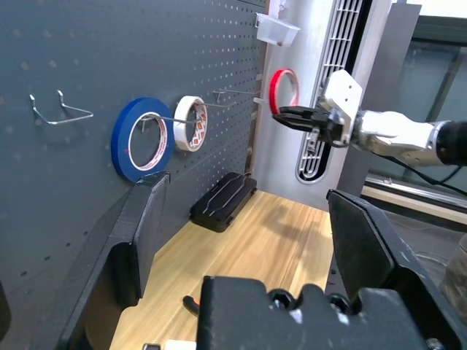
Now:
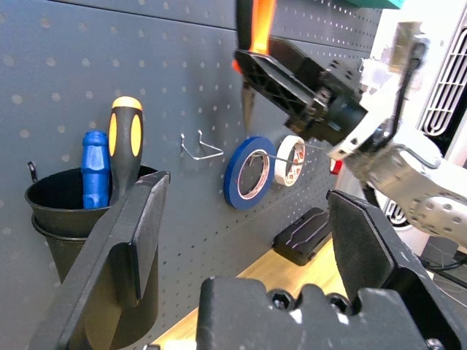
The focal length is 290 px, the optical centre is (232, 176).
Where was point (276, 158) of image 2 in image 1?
[172, 120]
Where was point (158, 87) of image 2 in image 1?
out of view
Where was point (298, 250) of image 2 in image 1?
[216, 217]
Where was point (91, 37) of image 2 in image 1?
out of view
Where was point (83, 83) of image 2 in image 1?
out of view
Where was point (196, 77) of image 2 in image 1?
[36, 19]
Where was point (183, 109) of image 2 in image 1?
[25, 62]
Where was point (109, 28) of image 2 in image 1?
out of view
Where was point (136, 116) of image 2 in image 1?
out of view
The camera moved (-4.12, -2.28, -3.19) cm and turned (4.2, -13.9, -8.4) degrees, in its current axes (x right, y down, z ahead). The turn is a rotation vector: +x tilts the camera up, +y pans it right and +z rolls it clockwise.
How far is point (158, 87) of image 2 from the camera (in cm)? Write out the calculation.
Same point in image 1: out of view, so can't triangulate
Depth ≈ 27.5 cm
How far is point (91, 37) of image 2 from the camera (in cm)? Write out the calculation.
Same point in image 1: out of view, so can't triangulate
Depth ≈ 22.1 cm
